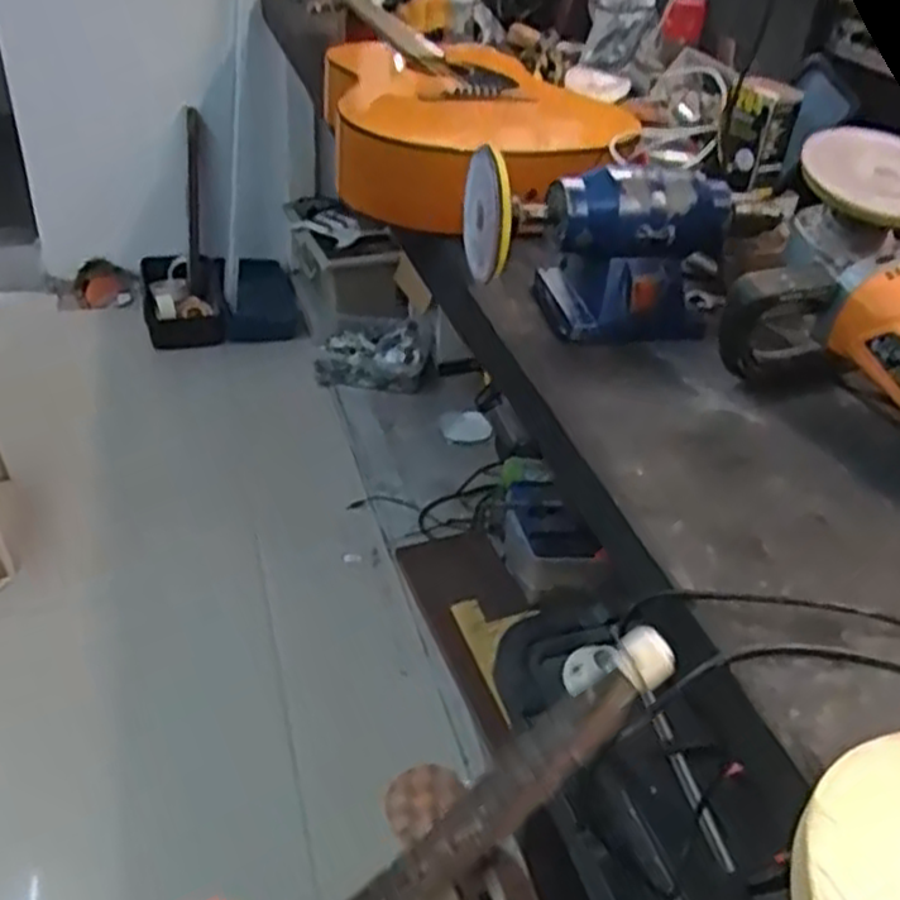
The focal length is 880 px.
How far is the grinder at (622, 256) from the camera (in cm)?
84.2
